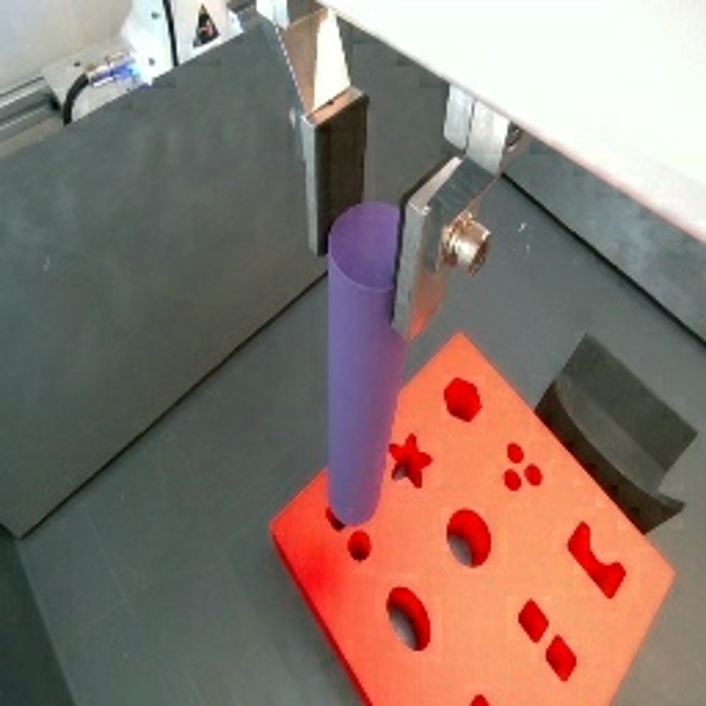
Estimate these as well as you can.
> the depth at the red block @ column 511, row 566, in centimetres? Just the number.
32.8
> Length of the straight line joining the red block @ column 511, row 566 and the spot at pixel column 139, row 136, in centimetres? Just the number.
41.6
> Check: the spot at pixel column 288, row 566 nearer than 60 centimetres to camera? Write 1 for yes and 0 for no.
1
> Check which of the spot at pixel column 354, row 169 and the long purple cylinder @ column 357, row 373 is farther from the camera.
long purple cylinder @ column 357, row 373
